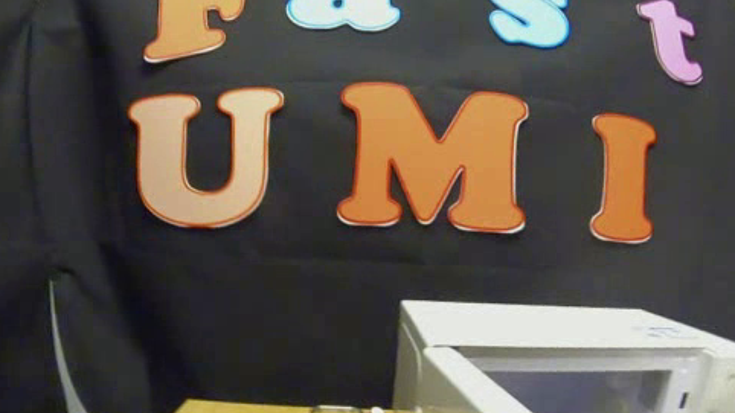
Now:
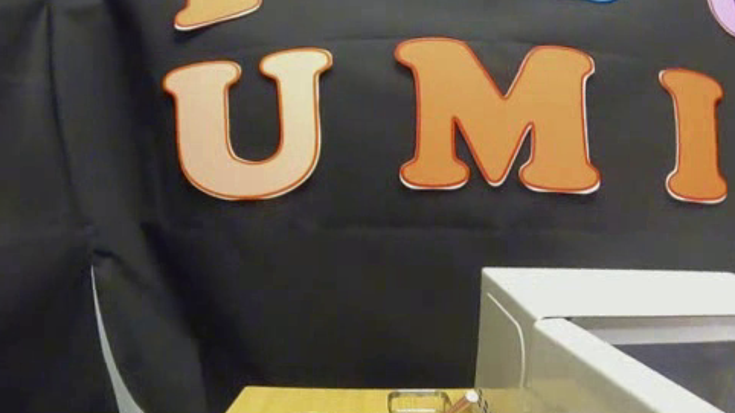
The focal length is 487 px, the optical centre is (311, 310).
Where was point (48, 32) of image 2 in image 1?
[27, 52]
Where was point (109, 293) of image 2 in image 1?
[65, 307]
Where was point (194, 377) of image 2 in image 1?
[141, 388]
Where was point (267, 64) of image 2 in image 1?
[224, 101]
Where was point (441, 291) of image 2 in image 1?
[369, 319]
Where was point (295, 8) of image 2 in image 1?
[255, 46]
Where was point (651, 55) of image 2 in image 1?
[588, 100]
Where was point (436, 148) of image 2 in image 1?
[372, 187]
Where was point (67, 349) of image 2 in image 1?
[24, 357]
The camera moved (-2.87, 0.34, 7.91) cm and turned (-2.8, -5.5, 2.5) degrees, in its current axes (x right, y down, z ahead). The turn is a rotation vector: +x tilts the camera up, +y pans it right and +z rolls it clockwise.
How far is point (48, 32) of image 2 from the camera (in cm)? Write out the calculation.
Match in image 1: (27, 52)
Lens distortion: too large to triangulate
Estimated depth ≈ 80.7 cm
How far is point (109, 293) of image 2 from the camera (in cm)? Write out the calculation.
Match in image 1: (65, 307)
Lens distortion: too large to triangulate
Estimated depth ≈ 99.0 cm
